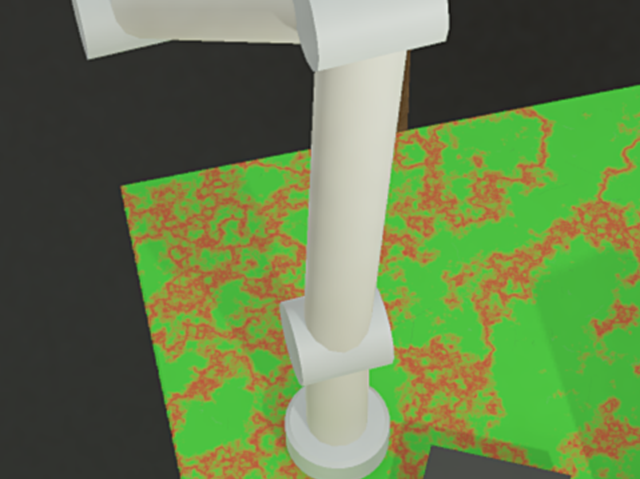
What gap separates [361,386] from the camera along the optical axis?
4.648 ft

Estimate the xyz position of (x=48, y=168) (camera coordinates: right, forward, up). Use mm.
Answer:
(-413, 2801, 108)

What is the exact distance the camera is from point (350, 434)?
1.468 m

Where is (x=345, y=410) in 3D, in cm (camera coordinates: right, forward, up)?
(2.0, 143.1, -13.2)

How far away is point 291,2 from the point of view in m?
0.990

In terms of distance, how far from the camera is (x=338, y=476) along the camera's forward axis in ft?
4.876

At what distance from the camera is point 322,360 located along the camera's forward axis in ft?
4.429

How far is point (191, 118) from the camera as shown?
285.1 cm

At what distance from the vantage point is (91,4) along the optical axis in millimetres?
1177

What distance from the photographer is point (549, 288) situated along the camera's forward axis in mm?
1601

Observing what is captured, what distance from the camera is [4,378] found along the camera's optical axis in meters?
2.598
